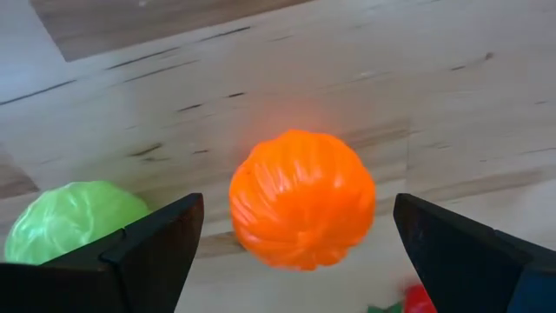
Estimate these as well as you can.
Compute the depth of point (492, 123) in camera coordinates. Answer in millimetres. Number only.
115
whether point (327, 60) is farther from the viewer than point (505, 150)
No
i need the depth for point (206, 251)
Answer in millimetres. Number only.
141
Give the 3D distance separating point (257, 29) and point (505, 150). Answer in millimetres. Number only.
118
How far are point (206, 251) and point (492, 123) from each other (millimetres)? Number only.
141
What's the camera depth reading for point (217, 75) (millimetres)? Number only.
96
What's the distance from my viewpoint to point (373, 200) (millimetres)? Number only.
91
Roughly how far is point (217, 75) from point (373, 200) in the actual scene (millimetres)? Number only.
67
